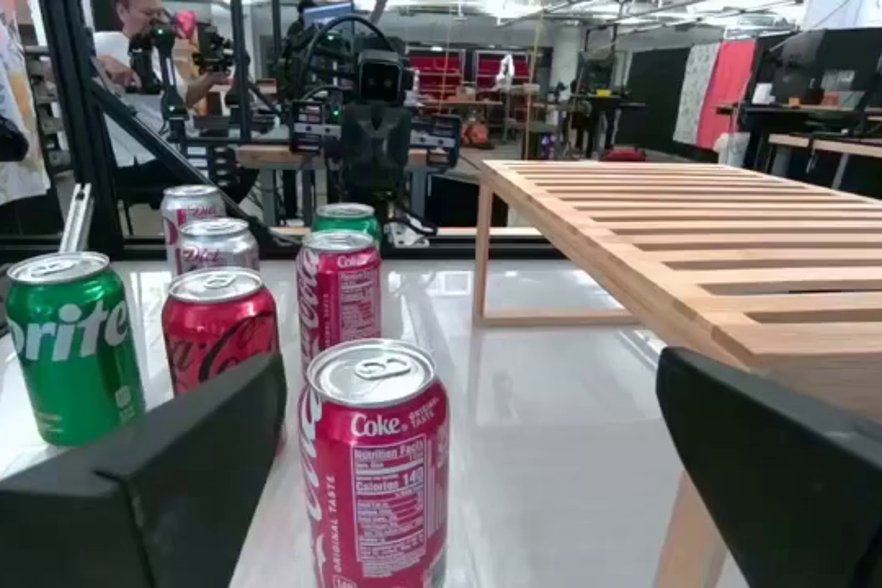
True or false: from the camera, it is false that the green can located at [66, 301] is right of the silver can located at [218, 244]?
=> true
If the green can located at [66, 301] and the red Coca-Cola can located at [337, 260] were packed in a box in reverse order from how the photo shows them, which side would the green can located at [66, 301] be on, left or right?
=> right
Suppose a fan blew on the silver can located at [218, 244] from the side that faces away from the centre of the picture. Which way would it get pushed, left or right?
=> right
